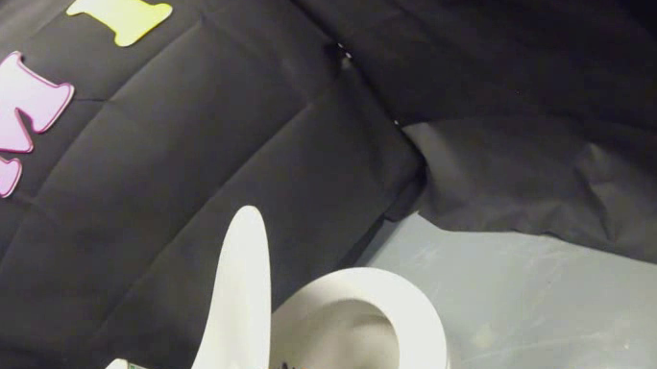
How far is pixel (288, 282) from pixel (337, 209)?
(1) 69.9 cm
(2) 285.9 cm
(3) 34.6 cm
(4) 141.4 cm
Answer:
(3) 34.6 cm
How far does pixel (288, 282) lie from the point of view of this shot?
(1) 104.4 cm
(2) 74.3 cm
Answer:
(1) 104.4 cm
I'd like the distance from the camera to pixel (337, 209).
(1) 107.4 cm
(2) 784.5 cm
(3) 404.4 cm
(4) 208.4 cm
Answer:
(1) 107.4 cm
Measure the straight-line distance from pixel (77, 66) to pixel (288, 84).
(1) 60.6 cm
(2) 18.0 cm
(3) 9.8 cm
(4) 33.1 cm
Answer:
(1) 60.6 cm
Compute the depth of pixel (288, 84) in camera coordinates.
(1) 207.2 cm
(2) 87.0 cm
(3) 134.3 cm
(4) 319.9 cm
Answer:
(2) 87.0 cm
